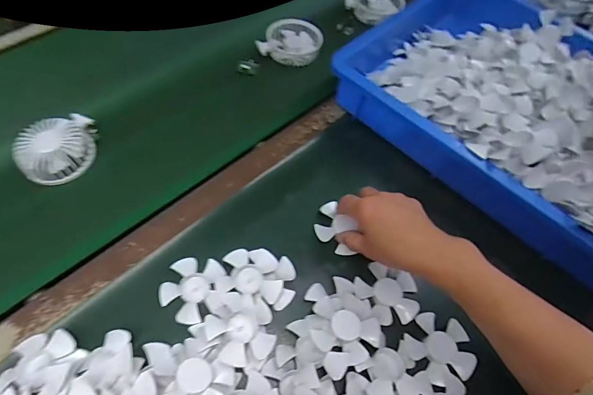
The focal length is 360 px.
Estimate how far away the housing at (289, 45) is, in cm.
61.8
